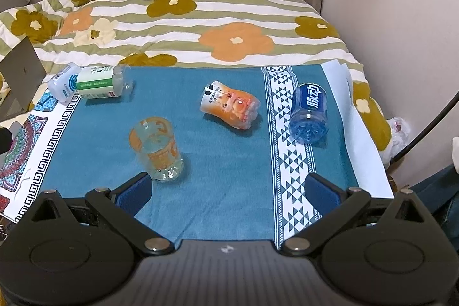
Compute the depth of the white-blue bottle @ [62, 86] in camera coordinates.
16.1 inches
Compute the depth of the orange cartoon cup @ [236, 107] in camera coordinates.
14.3 inches
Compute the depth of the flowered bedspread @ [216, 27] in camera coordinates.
38.0 inches
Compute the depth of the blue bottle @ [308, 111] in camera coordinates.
13.9 inches
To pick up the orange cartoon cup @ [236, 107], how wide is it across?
2.1 inches
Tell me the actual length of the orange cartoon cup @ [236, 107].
3.7 inches
